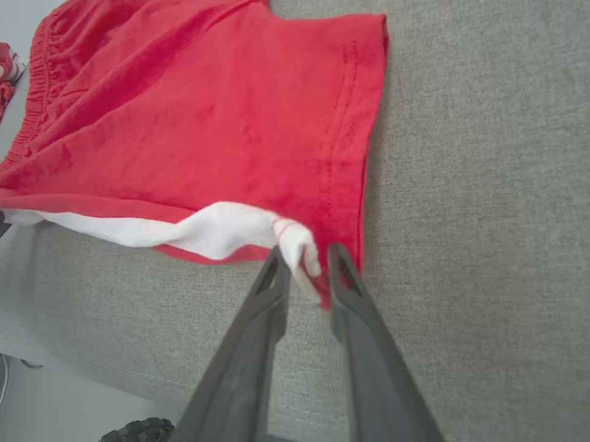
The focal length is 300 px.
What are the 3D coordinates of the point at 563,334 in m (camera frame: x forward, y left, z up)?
(0.088, -0.086, -0.036)

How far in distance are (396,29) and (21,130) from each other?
285 millimetres

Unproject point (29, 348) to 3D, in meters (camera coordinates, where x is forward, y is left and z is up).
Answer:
(0.240, 0.206, -0.100)

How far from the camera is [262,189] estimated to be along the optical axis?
0.135 m

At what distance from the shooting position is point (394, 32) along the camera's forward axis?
0.134 metres

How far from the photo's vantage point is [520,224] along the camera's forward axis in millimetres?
96

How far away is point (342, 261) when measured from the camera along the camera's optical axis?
0.301 ft

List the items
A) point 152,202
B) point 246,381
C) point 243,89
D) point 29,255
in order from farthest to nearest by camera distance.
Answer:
1. point 29,255
2. point 152,202
3. point 243,89
4. point 246,381

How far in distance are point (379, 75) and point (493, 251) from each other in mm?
81

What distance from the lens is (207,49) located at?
17.4 cm

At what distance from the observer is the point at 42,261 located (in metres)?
0.242

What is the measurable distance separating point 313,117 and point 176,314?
0.129 m

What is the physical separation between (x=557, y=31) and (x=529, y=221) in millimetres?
75

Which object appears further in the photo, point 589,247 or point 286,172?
point 286,172

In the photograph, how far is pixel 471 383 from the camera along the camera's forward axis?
0.100m

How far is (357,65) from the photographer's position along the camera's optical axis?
12.3 cm

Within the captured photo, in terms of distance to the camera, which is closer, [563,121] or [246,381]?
[246,381]

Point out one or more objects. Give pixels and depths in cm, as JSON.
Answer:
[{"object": "garment", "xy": [203, 122], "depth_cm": 16.3}]
